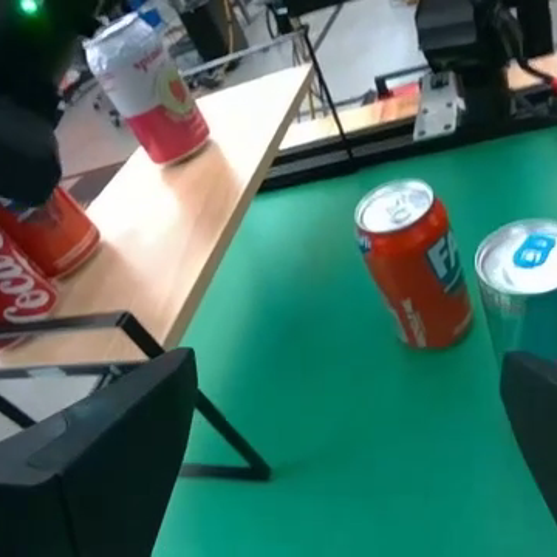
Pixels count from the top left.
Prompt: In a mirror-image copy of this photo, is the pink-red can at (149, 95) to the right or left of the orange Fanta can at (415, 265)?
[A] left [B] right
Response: B

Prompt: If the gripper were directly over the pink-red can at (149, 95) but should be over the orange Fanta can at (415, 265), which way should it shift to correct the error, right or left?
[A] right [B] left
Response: A

